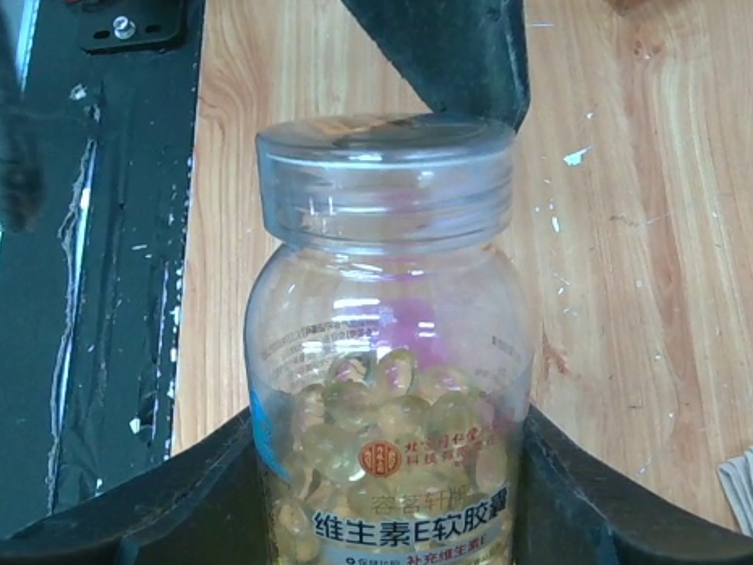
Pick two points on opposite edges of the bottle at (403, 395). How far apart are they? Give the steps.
Real size ≈ 4.5 cm
Edges: (251, 395), (528, 395)
Apparent size = 528 - 251 = 277 px
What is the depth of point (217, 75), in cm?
39.5
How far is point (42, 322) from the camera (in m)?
0.36
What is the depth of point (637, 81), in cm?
36.0
